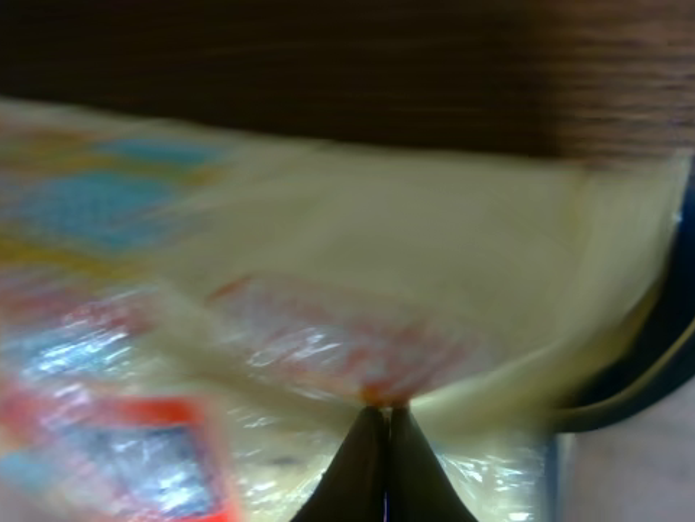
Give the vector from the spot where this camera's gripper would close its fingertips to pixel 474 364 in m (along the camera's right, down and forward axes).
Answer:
(0.020, -0.012, 0.004)

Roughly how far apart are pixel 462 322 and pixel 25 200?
12.2cm

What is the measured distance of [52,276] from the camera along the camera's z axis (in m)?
0.147

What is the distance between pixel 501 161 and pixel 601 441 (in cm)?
6.6

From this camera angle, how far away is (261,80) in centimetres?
8.9

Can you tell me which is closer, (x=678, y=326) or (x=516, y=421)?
(x=678, y=326)

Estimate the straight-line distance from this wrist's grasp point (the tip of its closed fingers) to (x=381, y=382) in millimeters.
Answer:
18

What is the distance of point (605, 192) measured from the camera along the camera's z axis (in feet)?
0.239

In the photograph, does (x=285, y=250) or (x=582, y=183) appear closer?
(x=582, y=183)

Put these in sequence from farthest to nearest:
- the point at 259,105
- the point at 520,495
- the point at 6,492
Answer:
the point at 6,492
the point at 520,495
the point at 259,105

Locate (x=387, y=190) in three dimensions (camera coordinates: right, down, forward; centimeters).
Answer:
(0.8, -1.3, 8.9)

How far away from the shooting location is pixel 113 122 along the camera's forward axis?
0.357 feet

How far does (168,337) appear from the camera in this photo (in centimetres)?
13.7

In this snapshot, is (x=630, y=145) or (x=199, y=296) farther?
(x=199, y=296)

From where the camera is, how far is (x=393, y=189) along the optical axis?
0.290ft

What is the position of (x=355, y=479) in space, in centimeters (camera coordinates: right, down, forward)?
(0.1, 3.0, 6.4)

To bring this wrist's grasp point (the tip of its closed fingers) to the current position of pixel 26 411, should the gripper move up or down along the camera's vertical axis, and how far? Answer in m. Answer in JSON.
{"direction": "down", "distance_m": 0.027}

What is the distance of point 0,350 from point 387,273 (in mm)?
166

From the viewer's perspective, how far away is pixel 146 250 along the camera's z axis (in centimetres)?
12.4

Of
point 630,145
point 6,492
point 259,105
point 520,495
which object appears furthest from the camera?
point 6,492

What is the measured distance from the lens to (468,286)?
0.091 metres

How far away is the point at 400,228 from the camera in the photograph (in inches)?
3.57

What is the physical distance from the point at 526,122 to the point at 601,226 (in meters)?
0.022

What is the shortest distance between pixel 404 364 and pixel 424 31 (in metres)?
0.068

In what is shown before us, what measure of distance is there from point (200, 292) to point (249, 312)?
15 millimetres

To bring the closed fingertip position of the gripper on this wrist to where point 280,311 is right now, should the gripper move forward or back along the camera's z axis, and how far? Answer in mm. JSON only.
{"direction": "forward", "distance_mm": 19}

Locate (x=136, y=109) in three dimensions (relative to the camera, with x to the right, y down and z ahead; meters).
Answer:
(-0.045, -0.033, 0.105)
